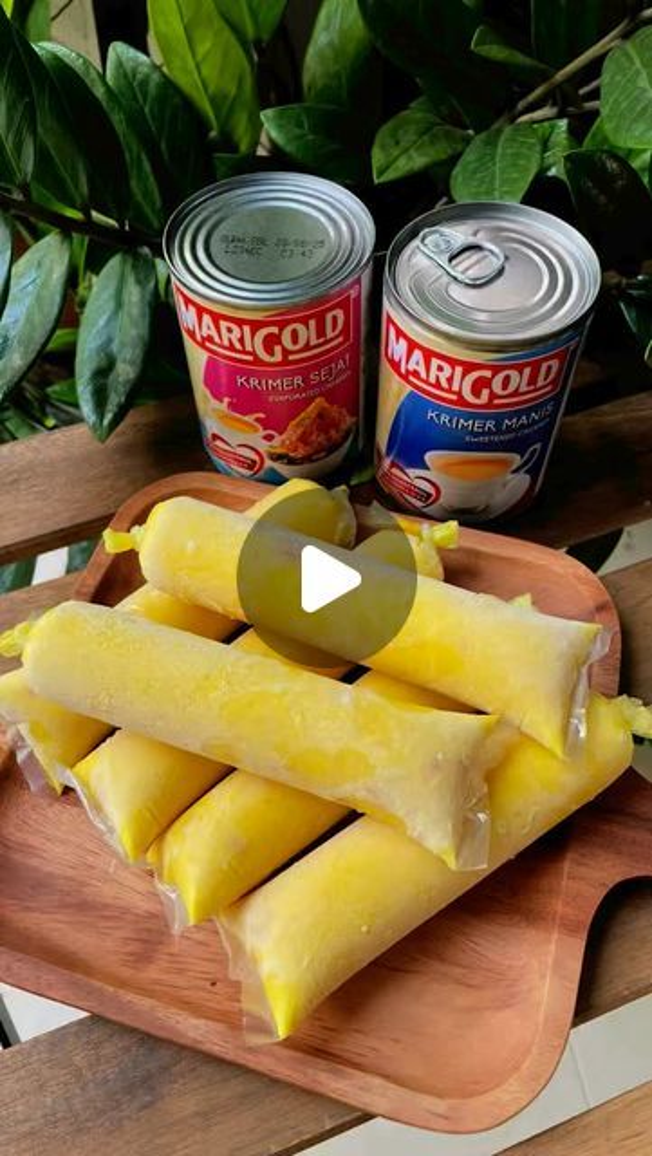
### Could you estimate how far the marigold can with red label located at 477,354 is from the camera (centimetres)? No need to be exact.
49 centimetres

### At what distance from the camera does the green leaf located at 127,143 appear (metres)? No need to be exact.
0.59 metres

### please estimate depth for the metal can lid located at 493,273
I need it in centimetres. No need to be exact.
51 centimetres

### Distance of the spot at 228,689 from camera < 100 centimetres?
yep

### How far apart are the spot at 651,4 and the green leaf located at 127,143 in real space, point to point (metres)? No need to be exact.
0.21 metres

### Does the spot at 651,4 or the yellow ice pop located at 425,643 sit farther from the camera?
the spot at 651,4

